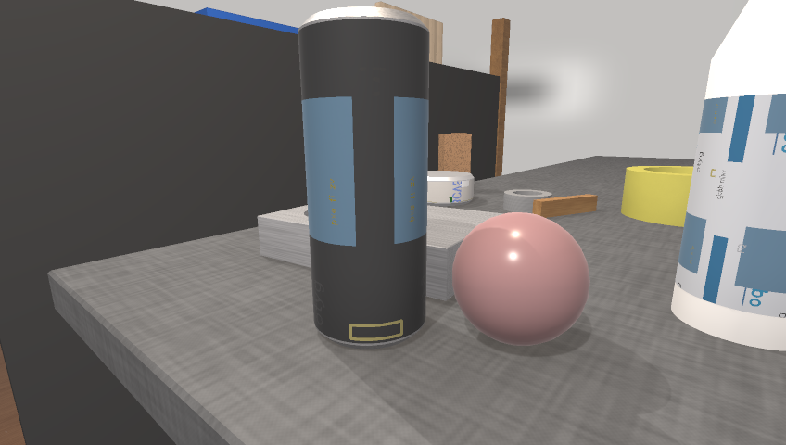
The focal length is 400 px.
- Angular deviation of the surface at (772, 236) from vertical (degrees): 0°
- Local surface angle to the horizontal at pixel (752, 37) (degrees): 68°
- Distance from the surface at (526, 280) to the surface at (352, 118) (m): 0.087 m
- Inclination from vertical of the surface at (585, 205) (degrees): 0°
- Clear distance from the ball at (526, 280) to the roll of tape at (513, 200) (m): 0.254 m
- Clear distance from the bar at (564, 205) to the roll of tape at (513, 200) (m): 0.006 m
